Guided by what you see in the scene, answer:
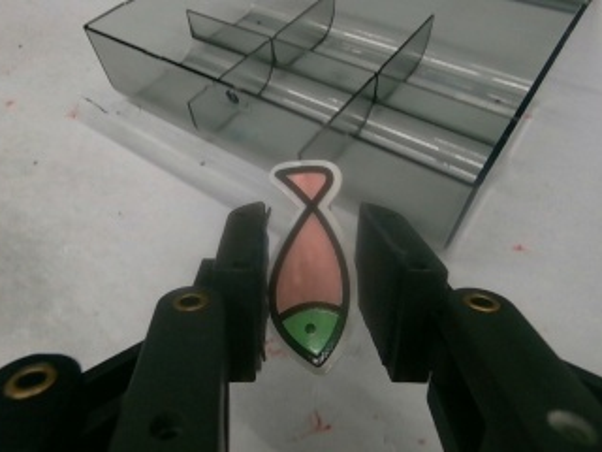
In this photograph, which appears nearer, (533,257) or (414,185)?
(414,185)

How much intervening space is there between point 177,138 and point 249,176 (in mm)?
46

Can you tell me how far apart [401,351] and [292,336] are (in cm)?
2.3

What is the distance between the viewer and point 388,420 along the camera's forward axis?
124mm

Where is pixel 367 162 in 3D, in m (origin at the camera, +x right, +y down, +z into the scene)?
(0.022, -0.021, 0.139)

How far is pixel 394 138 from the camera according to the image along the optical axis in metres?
0.192

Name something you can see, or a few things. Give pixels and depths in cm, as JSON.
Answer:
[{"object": "box", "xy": [333, 85], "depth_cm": 21.5}]

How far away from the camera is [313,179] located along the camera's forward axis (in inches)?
4.35

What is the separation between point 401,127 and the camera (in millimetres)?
196

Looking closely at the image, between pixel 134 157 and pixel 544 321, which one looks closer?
pixel 544 321

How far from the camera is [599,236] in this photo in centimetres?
16.1

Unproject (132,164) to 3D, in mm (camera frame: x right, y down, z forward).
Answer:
(-80, -29, 191)

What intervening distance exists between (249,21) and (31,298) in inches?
8.05

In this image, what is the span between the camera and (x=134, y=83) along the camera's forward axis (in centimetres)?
19.1

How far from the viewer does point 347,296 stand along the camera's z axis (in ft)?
0.299

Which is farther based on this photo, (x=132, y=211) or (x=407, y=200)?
(x=132, y=211)

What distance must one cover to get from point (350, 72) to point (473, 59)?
2.53 inches

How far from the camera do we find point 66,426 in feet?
0.169
